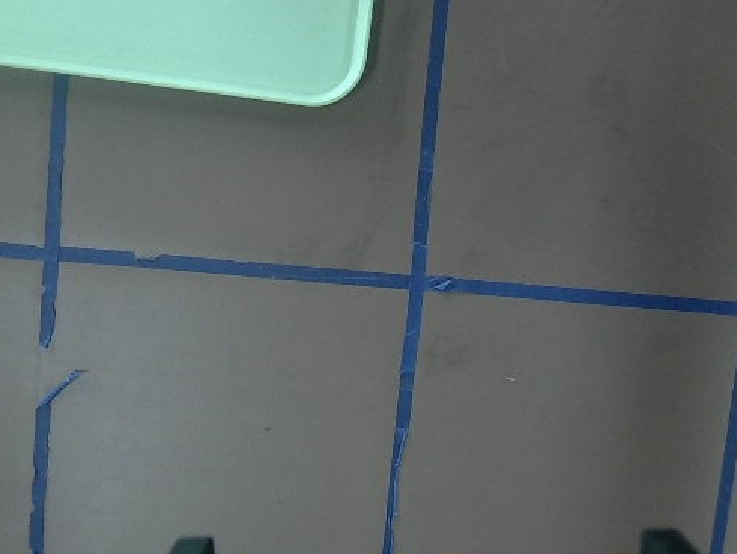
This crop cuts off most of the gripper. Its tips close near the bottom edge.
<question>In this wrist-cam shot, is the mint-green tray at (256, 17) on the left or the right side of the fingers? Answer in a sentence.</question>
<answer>To center on the mint-green tray, the arm must translate left.</answer>
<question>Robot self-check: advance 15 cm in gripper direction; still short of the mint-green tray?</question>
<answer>yes</answer>
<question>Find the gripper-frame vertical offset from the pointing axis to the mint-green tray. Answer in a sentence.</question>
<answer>From the hand camera's perspective, the mint-green tray is offset from the gripper centerline by 20.8 cm up.</answer>
